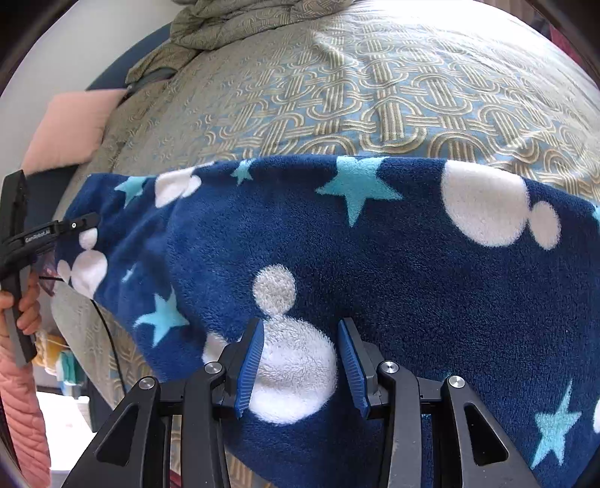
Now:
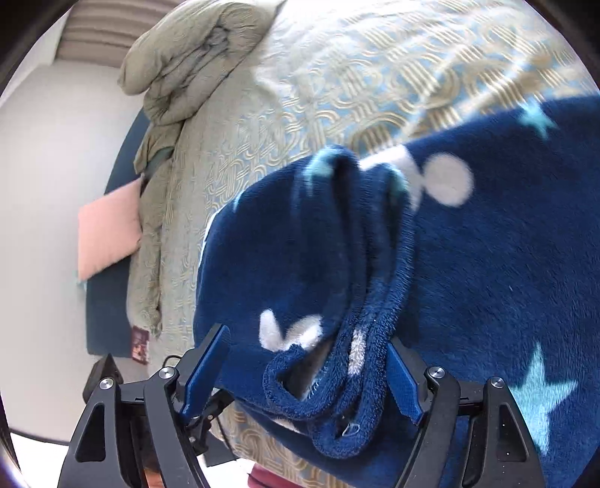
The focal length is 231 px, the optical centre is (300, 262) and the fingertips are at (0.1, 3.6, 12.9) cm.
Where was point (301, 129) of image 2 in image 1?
[365, 102]
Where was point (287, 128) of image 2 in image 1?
[349, 93]
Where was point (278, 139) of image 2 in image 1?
[331, 98]
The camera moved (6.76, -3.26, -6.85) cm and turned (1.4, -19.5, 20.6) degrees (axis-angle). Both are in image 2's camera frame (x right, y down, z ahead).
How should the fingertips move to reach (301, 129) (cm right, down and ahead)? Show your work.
In image 1: (365, 102)
Lens distortion: large, but it mostly cancels out here
Corrected for the turn = (365, 102) rotated by (-1.4, 19.5, -20.6) degrees = (387, 63)
Parallax in x = 387 - 301 = 86 px
Pixels from centre = 387 - 300 = 87 px
Depth = (focal length · move right - pixels from centre · move ahead) / parallax = (231 · 6.76 - 87 · (-6.85)) / 86 = (1561.56 - (-595.95)) / 86 = 2157.51 / 86 = 25.1 cm
Right of the camera ≈ 0.1 cm
Down from the camera ≈ -16.4 cm
Offset = (right, down, depth) - fingertips = (0.1, -16.4, 25.1) - (0.1, 3.6, 12.9) = (0.0, -20.0, 12.2) cm
If I closed now, would that point be between the fingertips? no
